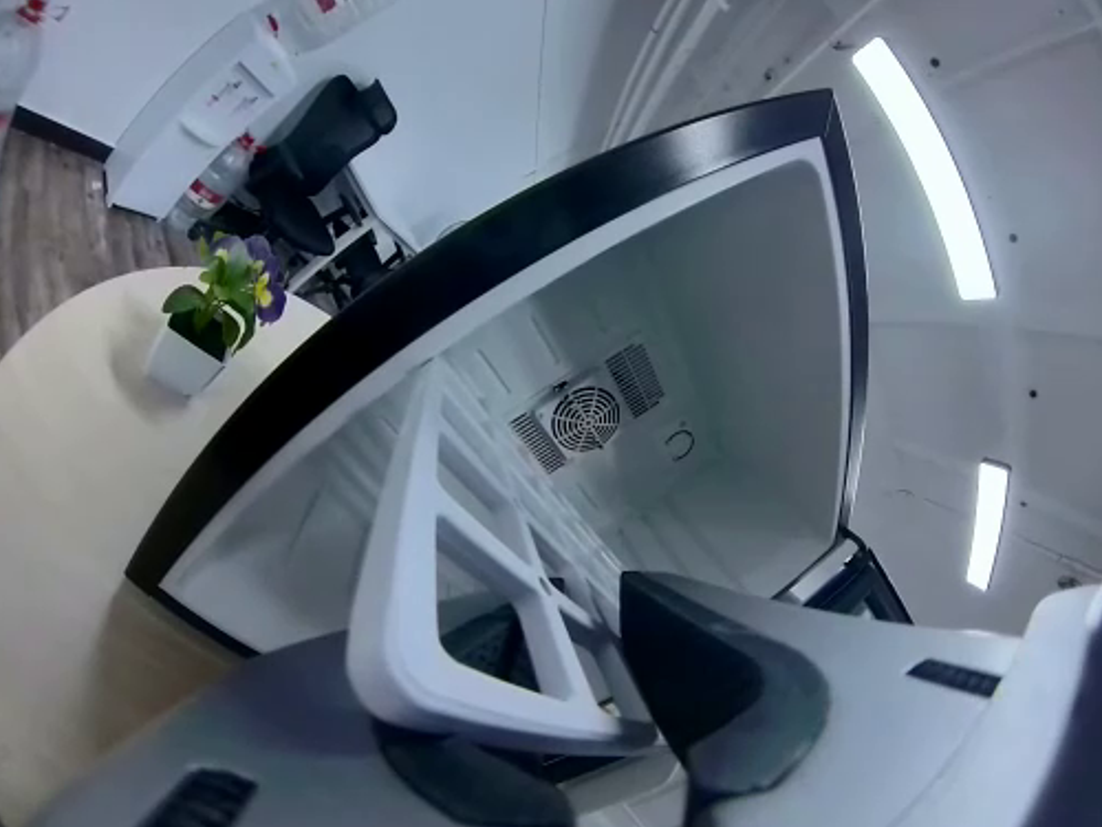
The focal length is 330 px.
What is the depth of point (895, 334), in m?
2.33
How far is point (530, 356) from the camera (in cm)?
32.9
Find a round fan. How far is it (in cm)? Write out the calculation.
Location: (585, 417)
Opposite edges: (552, 419), (618, 419)
Size in the image = 618 − 552 = 66 px
Real size ≈ 7.6 cm
Depth = focal length × real size ÷ size in the image = 330 × 7.6 ÷ 66 = 38.0 cm
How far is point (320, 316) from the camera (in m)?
0.53
